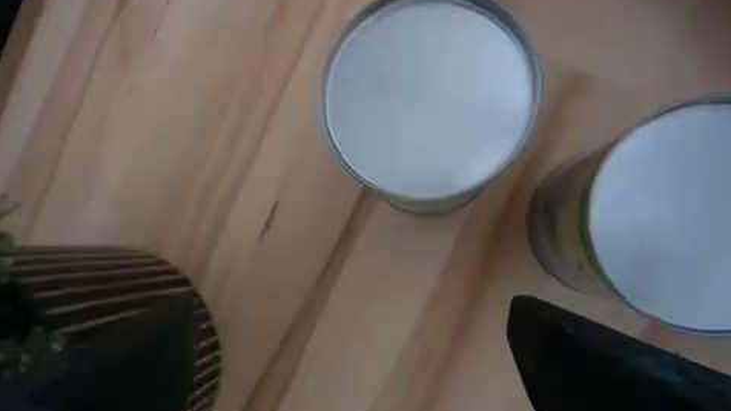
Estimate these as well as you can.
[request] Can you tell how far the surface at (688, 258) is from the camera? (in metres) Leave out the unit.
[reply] 0.148
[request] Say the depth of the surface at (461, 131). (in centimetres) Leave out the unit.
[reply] 15.6
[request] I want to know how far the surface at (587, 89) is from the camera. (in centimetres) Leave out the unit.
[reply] 24.1
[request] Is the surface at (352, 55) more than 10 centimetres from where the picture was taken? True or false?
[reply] true
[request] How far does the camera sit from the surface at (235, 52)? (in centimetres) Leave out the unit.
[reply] 26.4
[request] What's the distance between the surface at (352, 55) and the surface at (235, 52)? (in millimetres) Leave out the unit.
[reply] 128
